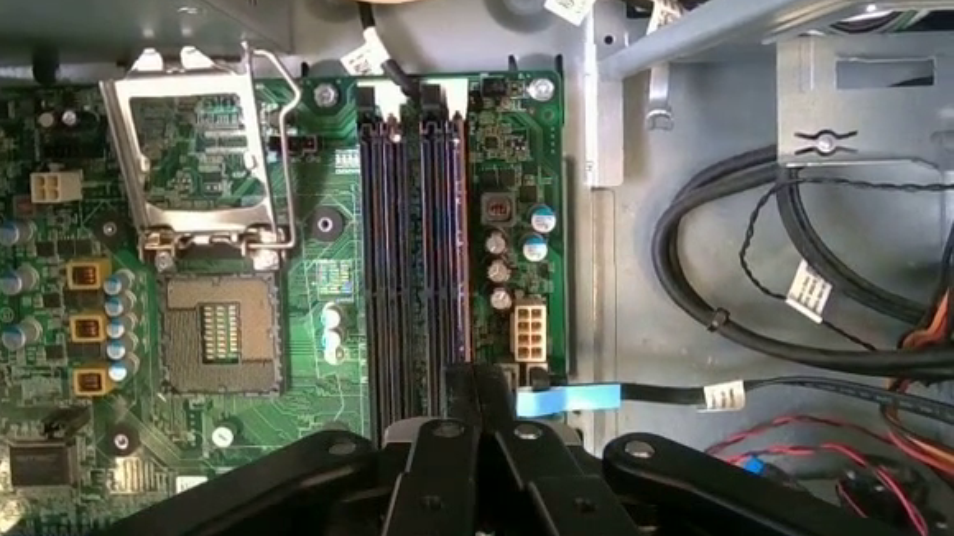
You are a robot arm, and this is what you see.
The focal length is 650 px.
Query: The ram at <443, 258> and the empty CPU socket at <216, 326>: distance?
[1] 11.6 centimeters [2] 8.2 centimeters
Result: 2
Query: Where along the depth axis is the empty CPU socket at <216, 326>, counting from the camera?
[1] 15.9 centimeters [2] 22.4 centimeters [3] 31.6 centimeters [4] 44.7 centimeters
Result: 2
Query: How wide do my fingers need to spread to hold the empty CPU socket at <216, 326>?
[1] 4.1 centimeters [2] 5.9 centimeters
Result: 1
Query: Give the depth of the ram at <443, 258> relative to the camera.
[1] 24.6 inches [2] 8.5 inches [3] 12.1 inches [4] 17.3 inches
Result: 2
